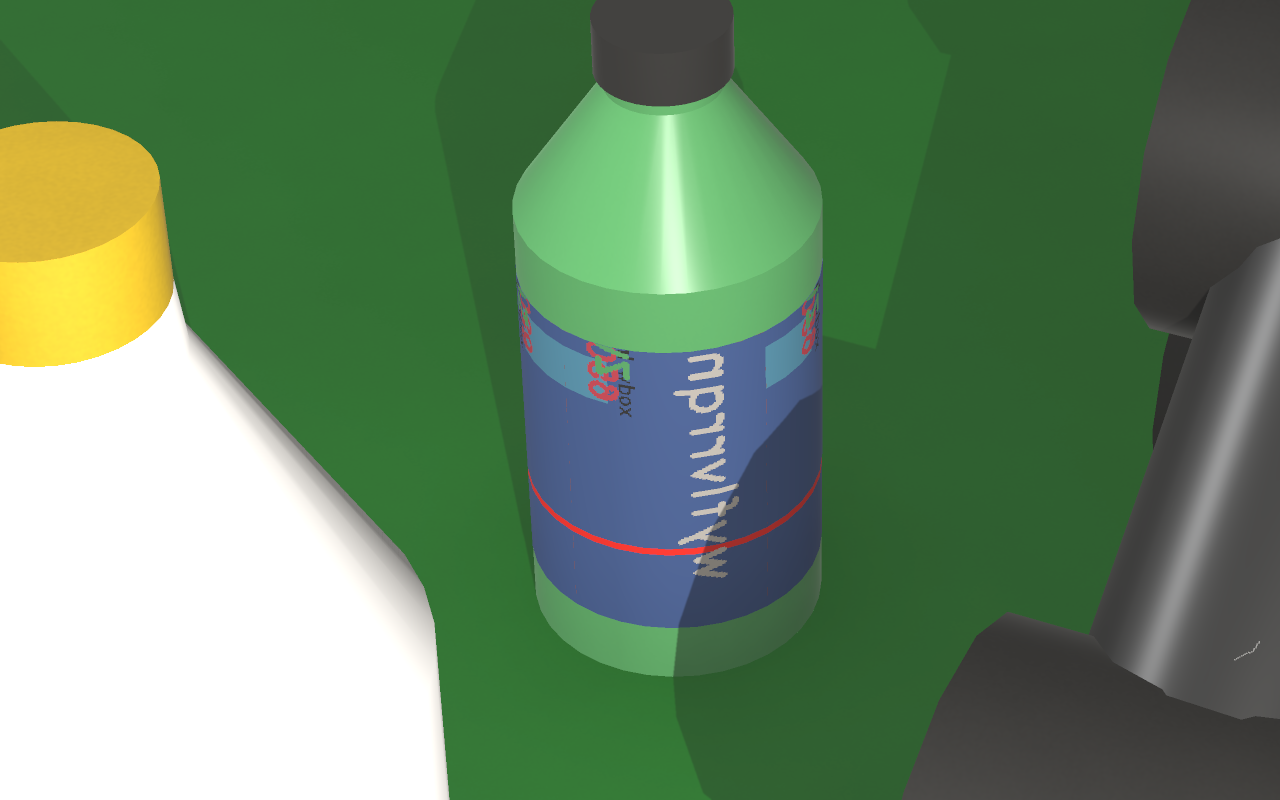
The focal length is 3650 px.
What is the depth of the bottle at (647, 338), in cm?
79.8
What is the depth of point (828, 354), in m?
0.92
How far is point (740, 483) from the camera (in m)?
0.80
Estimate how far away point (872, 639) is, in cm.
84.1
